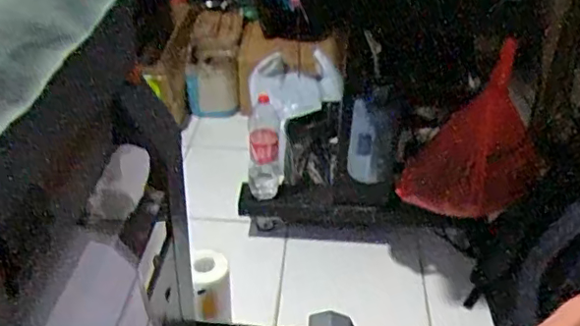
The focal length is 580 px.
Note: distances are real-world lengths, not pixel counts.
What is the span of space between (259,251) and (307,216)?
6.80 inches

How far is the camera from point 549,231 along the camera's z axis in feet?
4.385

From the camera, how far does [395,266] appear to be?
5.207 feet

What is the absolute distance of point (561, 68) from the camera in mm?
1444

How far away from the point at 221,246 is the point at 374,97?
63.3 centimetres

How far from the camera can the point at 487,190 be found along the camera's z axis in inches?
55.16

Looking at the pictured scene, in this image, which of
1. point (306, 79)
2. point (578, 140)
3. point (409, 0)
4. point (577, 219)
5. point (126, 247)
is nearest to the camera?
point (126, 247)

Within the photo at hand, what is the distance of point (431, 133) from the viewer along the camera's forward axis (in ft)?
4.869

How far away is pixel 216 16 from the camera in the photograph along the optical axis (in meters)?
1.958

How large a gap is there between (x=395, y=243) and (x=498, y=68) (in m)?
0.565

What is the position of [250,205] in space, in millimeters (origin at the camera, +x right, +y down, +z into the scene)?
(-111, 120, 1623)

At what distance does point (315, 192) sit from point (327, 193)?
0.119 feet

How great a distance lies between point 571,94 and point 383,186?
0.523m

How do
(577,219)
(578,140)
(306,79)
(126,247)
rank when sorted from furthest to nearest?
(306,79), (578,140), (577,219), (126,247)

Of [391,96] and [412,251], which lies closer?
[391,96]

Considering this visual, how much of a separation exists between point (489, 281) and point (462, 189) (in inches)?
11.37

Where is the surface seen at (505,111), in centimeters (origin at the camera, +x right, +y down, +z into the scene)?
(50.4, -12.1, 135.6)

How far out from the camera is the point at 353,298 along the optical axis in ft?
4.988

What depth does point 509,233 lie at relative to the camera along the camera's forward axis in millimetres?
1564

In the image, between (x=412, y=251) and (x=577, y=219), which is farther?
(x=412, y=251)

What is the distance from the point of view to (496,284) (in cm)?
145.9

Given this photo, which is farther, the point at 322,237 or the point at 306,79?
the point at 306,79

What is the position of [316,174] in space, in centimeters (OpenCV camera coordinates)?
(7.5, 3.3, 167.7)
